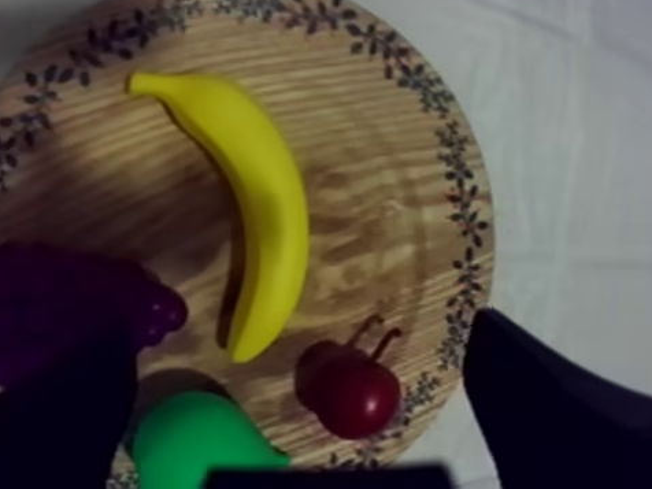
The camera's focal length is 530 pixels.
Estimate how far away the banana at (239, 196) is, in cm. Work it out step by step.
True size ≈ 12.9 cm
Opposite edges: (192, 75), (287, 320)
Size in the image = √((287 − 192)² + (320 − 75)²) = 263 px
Depth = focal length × true size ÷ size in the image = 530 × 12.9 ÷ 263 = 26.0 cm
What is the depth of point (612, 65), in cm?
37.0
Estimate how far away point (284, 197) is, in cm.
25.1
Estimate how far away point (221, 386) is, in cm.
29.4
